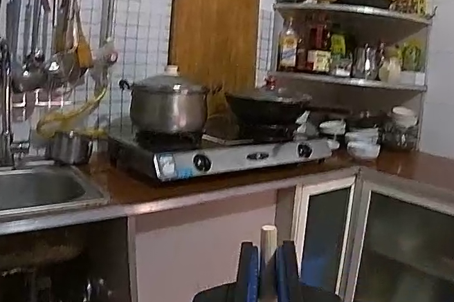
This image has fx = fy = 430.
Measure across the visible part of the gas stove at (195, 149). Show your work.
Real span ≈ 77.8 cm
Edge pixels: (109, 151), (332, 146)
Span in pixels = sqrt((332 - 109)^2 + (151 - 146)^2) = 223 px
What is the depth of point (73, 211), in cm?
88.5
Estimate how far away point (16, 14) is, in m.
1.142
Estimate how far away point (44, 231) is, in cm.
91.8
